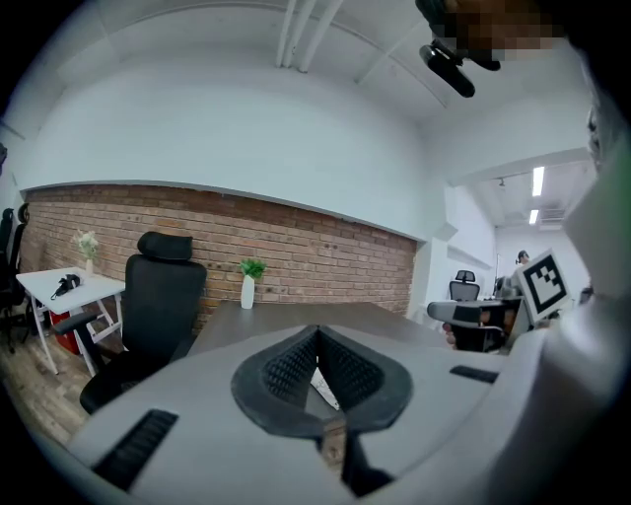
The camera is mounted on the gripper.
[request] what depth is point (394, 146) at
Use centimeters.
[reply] Point (394, 146) sits about 127.2 centimeters away.
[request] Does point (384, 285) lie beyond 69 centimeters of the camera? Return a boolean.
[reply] True
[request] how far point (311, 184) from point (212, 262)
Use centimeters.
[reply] I get 81.8 centimeters.
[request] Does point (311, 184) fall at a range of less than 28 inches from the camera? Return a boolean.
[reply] False
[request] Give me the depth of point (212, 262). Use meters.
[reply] About 0.841 meters from the camera.
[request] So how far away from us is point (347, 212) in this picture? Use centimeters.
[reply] Maybe 103.5 centimeters.
